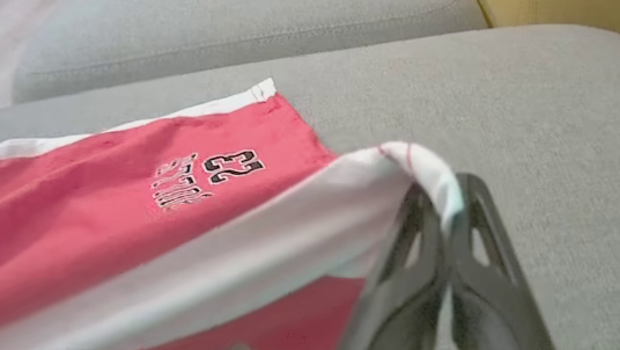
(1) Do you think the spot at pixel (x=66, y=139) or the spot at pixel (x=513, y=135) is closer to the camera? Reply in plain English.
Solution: The spot at pixel (x=513, y=135) is in front.
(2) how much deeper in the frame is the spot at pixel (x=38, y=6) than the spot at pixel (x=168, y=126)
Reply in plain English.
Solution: 61.4 in more distance.
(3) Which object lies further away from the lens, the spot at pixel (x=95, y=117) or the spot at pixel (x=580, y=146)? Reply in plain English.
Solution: The spot at pixel (x=95, y=117) is farther.
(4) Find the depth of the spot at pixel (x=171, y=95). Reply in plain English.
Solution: About 19.1 in.
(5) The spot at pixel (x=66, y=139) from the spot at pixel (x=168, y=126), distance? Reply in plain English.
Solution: approx 2.5 in
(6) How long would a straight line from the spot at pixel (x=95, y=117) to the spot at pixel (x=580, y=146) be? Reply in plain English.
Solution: About 14.1 in.
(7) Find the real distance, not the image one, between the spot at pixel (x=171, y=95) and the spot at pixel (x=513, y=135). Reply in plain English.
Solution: They're about 10.7 in apart.
